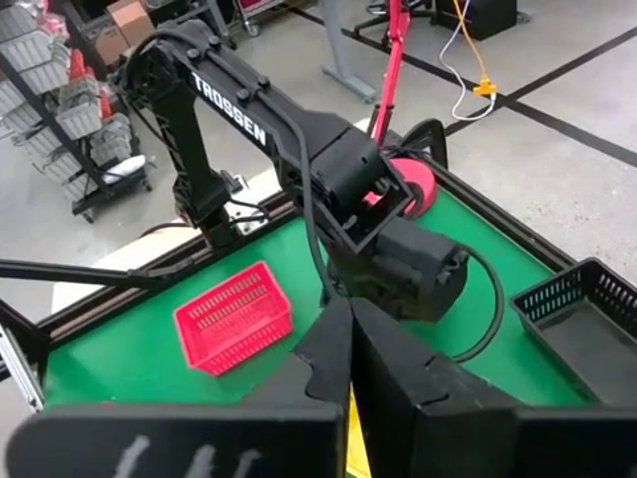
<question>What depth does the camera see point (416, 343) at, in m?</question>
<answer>Roughly 0.078 m.</answer>
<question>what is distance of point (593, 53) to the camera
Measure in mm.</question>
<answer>Roughly 2204 mm.</answer>
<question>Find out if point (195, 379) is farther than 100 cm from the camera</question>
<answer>No.</answer>
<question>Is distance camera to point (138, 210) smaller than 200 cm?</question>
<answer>No.</answer>
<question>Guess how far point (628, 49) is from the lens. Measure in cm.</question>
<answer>Roughly 214.3 cm.</answer>
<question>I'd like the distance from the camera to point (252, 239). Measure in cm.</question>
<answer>Roughly 74.5 cm.</answer>
